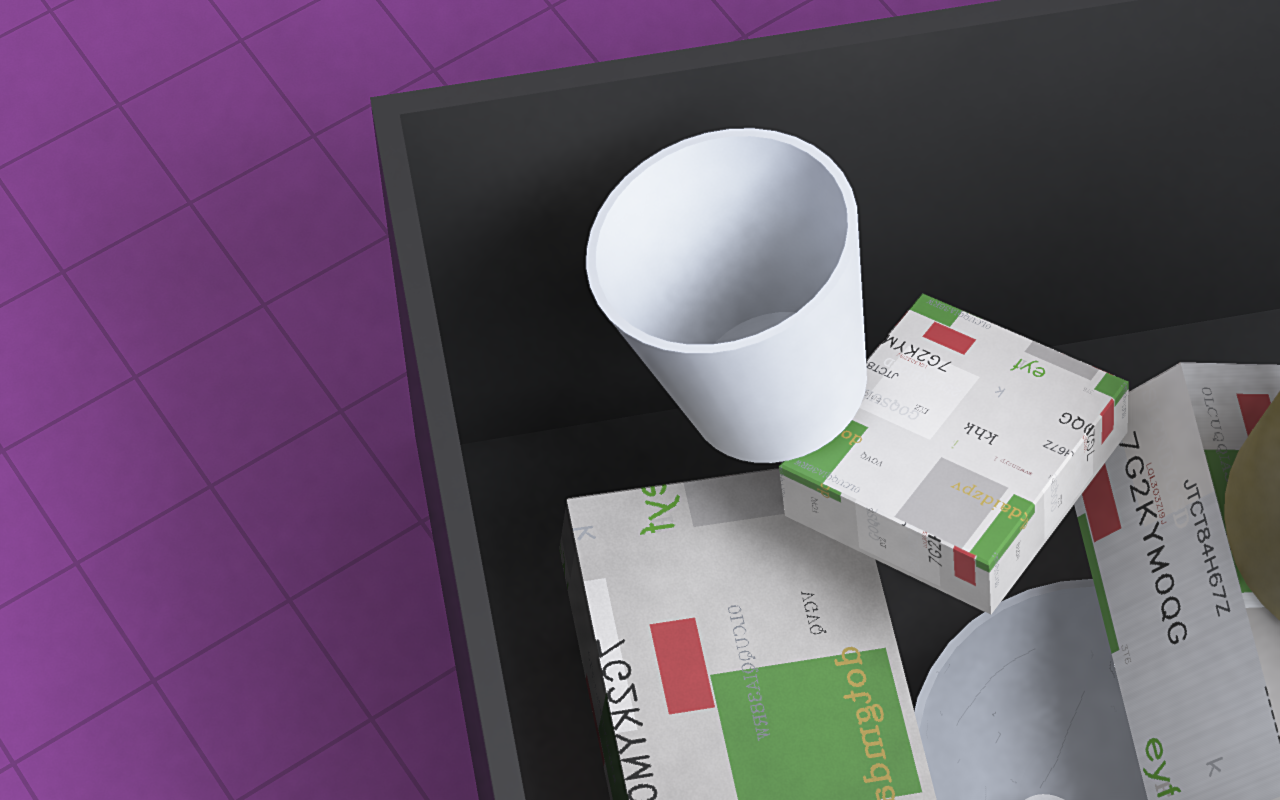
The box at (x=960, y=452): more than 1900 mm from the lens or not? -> no
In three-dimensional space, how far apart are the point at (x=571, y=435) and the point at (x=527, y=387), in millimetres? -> 38 mm
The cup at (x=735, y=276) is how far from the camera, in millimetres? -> 950 mm
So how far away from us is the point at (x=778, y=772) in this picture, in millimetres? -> 957 mm
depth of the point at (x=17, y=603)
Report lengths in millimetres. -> 1075 mm
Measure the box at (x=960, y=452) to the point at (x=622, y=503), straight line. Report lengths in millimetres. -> 128 mm
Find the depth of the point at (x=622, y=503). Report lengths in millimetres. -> 997 mm
